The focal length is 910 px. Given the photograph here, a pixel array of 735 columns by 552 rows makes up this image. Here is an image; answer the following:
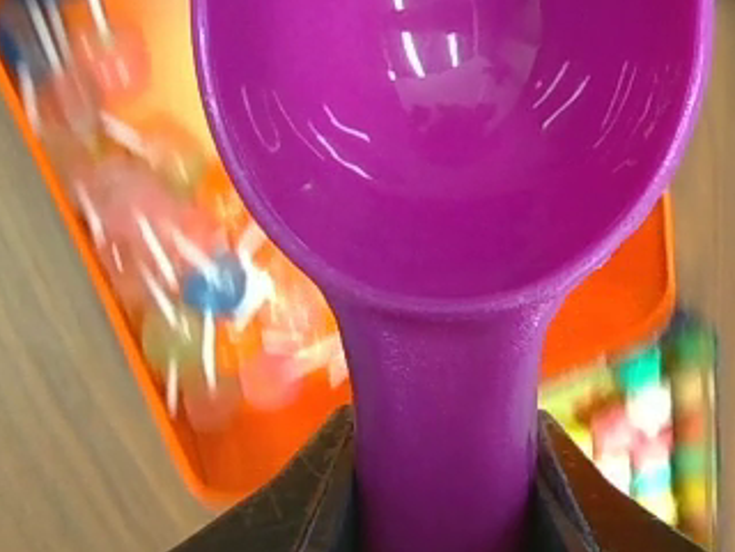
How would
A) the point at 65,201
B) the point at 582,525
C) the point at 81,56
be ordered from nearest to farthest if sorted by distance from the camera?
1. the point at 582,525
2. the point at 65,201
3. the point at 81,56

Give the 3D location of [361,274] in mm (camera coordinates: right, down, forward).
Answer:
(0, 0, 102)

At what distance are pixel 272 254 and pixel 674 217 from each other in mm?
178

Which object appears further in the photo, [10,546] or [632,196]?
[10,546]

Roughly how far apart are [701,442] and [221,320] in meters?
0.240

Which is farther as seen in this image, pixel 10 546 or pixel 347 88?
pixel 10 546

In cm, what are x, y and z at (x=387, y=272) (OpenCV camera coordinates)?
(0.2, 0.0, 10.2)

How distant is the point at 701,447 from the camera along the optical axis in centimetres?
41.8

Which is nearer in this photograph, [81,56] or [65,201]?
[65,201]

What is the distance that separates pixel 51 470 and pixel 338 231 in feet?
0.898

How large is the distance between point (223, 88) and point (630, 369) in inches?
12.08

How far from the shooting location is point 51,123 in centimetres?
27.1

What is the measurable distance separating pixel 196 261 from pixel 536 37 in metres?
0.211

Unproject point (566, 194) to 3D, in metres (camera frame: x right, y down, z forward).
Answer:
(0.023, -0.009, 0.104)

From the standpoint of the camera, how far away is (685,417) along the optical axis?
405mm

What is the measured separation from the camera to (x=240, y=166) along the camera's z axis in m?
0.107

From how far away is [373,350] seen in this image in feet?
0.342

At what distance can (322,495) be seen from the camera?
10.3cm

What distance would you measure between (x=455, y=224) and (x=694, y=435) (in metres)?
0.350

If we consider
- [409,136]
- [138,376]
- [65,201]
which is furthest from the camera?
[138,376]

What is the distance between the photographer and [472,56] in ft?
0.369

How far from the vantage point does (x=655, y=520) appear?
0.302 feet

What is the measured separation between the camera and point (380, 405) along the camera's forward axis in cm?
10.6
